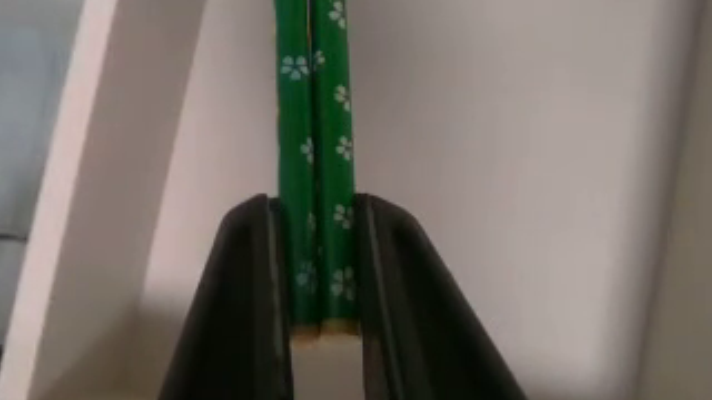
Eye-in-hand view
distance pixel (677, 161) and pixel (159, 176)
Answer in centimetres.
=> 33.4 centimetres.
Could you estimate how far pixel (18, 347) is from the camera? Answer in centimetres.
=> 36.0 centimetres.
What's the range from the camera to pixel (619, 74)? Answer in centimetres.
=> 51.3 centimetres.
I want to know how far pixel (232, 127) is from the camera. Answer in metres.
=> 0.499 metres.
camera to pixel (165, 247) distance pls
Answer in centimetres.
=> 48.5 centimetres.
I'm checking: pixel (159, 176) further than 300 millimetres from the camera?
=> Yes.
